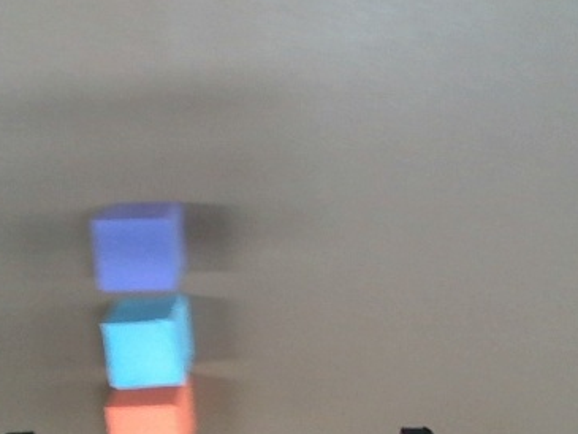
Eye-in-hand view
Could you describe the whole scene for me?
A purple, a light blue and an orange block are lined up on the left side of a plain greyish-brown surface, with the orange one cut off by the bottom edge. Soft shadows fall around them, and the rest of the surface is mostly empty. Small dark tips, probably parts of the gripper, peek in along the bottom edge.
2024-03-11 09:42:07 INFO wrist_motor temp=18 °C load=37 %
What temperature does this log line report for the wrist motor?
18 °C
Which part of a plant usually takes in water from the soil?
The roots
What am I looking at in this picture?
Three colourful blocks sit in a line on a plain greyish-brown surface.
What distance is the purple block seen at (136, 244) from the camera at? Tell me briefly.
The purple block seen at (136, 244) is at a depth of 48.0 cm.
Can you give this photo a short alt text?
Colourful blocks in a row on a bare surface.
